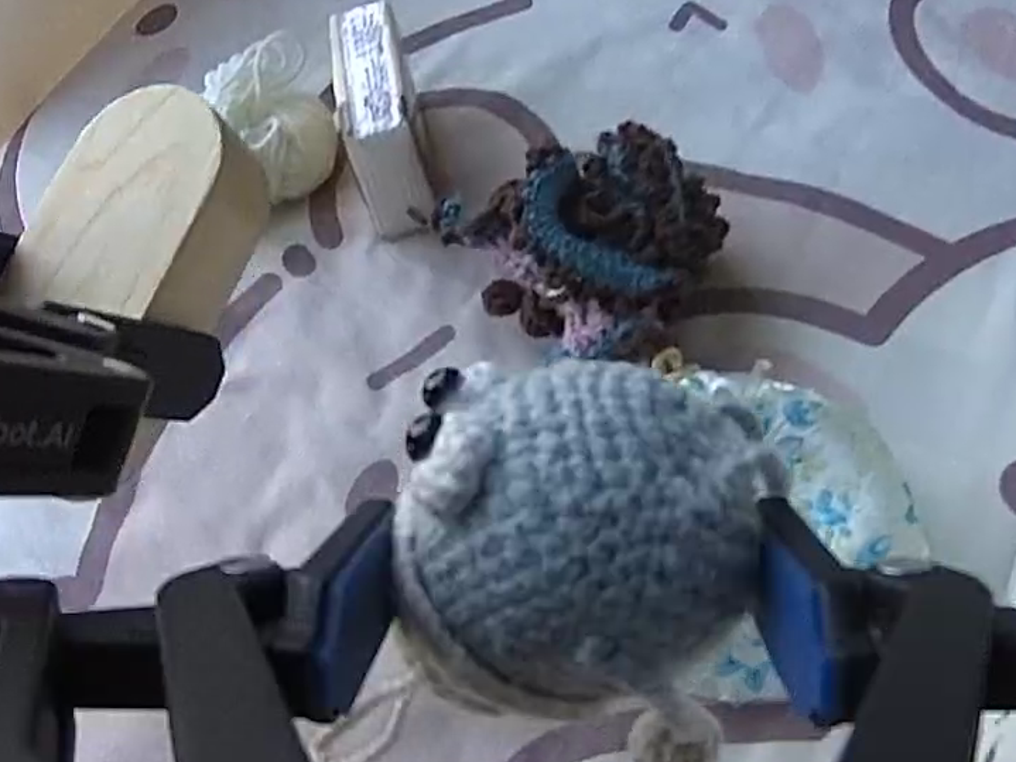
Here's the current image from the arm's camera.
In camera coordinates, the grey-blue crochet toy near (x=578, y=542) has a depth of 11 centimetres.
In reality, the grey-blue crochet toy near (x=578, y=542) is 4 centimetres wide.
